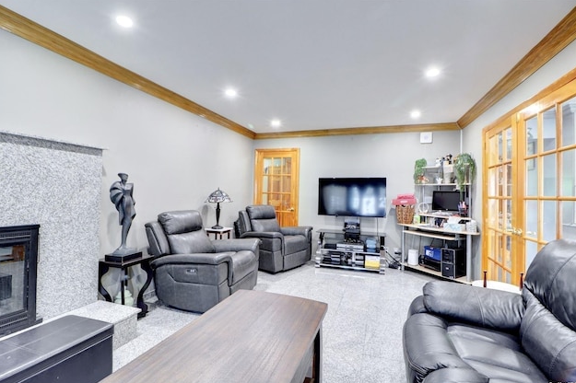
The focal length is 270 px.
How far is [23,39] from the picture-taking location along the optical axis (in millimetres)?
2122

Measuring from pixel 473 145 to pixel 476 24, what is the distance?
2546 millimetres

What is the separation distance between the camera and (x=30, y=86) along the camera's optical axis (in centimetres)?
218

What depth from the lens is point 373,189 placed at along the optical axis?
496 centimetres

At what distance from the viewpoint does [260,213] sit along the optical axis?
4896 millimetres

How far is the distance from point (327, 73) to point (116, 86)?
2224 millimetres

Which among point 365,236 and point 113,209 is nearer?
point 113,209

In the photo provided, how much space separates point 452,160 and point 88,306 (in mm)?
5142

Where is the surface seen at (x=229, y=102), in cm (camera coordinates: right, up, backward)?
(-83, 127, -389)

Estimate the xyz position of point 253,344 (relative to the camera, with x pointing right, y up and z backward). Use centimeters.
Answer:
(-17, -75, -134)

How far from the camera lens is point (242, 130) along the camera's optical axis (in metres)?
5.33

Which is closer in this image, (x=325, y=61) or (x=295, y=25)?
(x=295, y=25)

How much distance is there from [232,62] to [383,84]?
171 cm

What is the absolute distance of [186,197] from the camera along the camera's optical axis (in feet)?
12.8

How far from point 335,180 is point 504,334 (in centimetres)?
374

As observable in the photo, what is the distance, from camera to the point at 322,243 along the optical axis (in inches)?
196

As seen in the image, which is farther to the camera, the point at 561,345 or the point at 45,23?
the point at 45,23

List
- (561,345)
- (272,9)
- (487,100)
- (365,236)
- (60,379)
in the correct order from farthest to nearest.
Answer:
1. (365,236)
2. (487,100)
3. (272,9)
4. (60,379)
5. (561,345)

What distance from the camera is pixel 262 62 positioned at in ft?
8.80

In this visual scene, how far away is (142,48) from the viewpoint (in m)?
2.45

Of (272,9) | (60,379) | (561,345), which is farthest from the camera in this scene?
(272,9)

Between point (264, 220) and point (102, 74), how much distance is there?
3096 mm

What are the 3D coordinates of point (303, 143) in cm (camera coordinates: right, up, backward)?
(32, 100, -563)
